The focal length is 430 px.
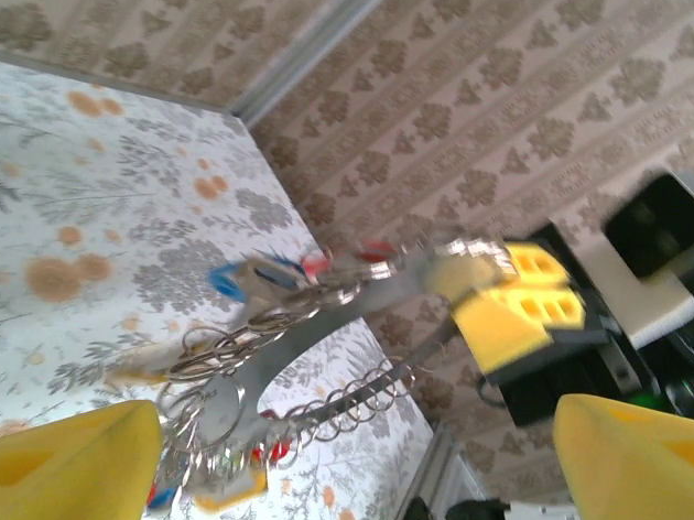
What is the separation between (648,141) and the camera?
628mm

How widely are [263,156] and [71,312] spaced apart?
1.902 ft

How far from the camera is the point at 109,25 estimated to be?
1.814ft

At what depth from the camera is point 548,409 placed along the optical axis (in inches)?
8.44

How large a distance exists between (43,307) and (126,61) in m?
0.418

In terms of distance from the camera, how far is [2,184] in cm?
39.8

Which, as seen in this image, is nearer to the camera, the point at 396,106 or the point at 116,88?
the point at 116,88

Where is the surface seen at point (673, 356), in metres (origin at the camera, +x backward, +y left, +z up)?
(-0.237, -0.182, -0.054)

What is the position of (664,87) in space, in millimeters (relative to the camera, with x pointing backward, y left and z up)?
(-610, -458, 249)

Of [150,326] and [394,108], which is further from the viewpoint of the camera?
[394,108]

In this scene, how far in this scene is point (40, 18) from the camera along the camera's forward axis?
0.495 metres

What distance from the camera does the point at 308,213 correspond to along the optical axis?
87.3cm

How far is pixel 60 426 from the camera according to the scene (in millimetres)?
78

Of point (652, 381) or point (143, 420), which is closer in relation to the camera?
point (143, 420)

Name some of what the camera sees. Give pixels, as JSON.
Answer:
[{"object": "ring", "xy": [361, 309]}]

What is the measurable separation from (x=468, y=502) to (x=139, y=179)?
564mm

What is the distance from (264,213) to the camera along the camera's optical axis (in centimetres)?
73.3

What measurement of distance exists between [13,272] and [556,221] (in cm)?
71.1
